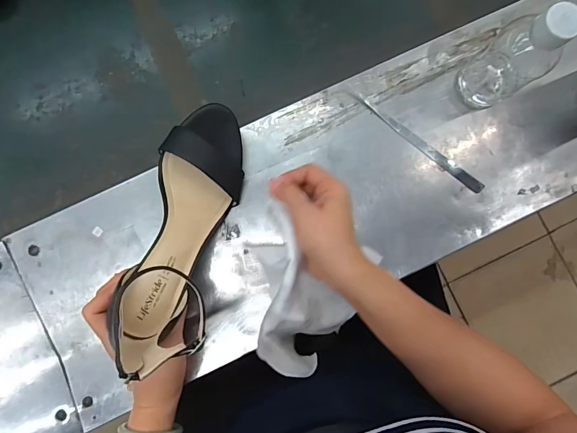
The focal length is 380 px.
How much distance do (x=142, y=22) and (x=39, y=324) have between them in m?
0.378

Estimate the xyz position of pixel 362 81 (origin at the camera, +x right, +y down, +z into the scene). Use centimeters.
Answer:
(8.4, -15.3, 43.8)

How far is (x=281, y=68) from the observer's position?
0.475 meters

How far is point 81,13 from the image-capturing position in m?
0.477

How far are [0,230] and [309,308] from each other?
36.4 cm

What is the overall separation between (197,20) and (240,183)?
227 millimetres

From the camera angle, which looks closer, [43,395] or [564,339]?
[43,395]

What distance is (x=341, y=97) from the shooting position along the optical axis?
43.8 cm

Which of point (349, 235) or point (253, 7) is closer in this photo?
point (349, 235)

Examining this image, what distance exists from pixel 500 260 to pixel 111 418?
1.143 metres

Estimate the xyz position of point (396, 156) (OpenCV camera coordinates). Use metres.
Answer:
(0.122, -0.067, 0.435)

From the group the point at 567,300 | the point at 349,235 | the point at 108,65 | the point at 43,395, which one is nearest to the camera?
the point at 349,235

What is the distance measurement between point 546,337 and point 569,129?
1.064 meters

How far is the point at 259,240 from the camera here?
427 millimetres

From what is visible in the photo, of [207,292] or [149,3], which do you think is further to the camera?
[149,3]

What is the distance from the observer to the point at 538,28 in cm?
32.7

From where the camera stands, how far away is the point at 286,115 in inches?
17.09

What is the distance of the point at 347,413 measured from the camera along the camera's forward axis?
1.131 feet

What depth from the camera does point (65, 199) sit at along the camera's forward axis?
0.455 m

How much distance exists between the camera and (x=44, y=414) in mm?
415

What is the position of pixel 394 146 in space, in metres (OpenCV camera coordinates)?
(0.119, -0.079, 0.435)

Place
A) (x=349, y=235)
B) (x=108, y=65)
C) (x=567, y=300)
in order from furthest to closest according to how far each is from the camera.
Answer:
(x=567, y=300) > (x=108, y=65) > (x=349, y=235)

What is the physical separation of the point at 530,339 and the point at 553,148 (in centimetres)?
104.3
